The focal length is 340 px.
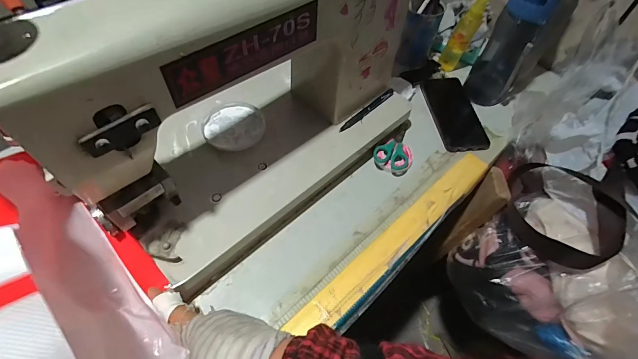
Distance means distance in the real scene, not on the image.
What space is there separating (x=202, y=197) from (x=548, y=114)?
553 mm

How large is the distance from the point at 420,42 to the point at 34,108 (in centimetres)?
61.3

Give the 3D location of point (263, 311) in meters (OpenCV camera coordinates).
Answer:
(-0.070, 0.166, 0.424)

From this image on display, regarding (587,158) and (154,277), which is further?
(587,158)

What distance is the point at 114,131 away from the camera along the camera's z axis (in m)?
0.267

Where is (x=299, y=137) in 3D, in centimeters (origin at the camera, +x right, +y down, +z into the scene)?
(-2.9, -6.3, 50.8)

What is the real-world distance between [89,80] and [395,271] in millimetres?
399

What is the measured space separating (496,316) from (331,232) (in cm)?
33.6

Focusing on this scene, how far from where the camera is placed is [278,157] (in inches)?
19.10

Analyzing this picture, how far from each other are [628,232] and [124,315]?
64.9 cm

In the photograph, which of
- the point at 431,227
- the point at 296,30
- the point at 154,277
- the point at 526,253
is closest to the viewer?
the point at 296,30

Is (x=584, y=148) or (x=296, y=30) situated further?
(x=584, y=148)

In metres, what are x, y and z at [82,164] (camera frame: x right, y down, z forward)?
(-0.194, -0.012, 0.276)

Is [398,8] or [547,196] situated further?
[547,196]

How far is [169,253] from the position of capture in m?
0.397

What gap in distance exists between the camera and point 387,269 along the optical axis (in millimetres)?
456

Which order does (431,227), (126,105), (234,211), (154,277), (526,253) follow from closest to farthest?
(126,105)
(154,277)
(234,211)
(431,227)
(526,253)

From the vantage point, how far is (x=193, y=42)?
268 millimetres

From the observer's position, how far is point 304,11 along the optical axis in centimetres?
32.8

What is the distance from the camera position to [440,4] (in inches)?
24.74

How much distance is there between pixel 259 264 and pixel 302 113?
239 mm

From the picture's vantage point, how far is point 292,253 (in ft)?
1.506

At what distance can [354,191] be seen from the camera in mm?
517
